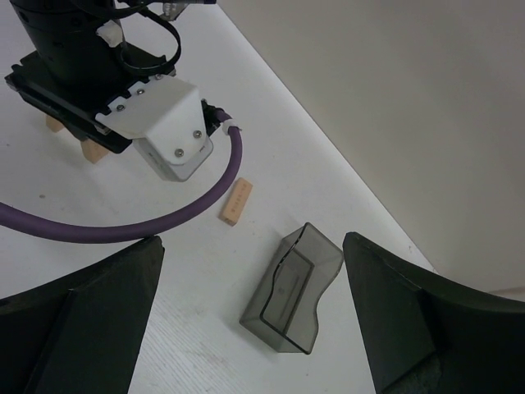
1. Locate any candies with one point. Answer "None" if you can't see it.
None
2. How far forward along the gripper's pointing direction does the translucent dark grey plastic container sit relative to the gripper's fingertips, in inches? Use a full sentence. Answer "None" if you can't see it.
The gripper's remaining advance to be level with the translucent dark grey plastic container is 5 inches.
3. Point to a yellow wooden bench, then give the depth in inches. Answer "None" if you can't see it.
None
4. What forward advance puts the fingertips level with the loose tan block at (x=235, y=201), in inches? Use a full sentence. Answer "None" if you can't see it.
Along the tool axis, the loose tan block at (x=235, y=201) sits beyond the tool tip by 9 inches.
